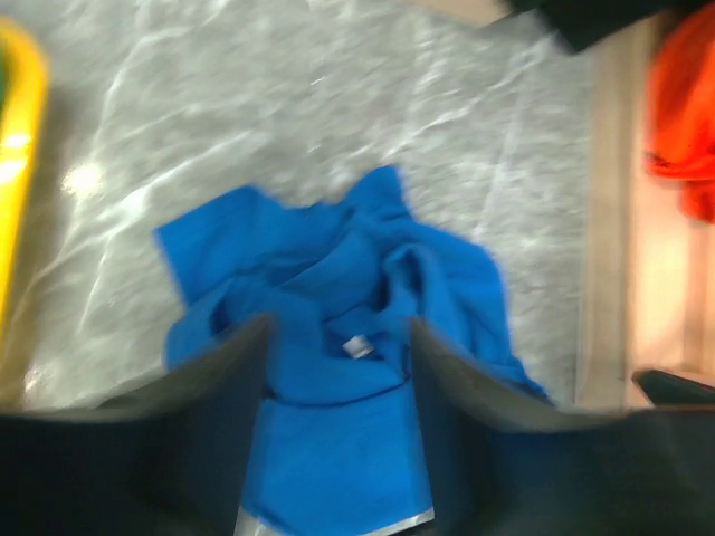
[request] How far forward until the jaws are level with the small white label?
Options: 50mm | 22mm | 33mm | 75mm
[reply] 75mm
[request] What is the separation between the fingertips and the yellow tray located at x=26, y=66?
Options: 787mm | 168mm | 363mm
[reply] 168mm
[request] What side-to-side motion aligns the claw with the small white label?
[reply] Right by 5mm
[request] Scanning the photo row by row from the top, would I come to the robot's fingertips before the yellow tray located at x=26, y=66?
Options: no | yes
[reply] no
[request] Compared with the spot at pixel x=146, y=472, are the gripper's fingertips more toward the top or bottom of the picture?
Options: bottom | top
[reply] top
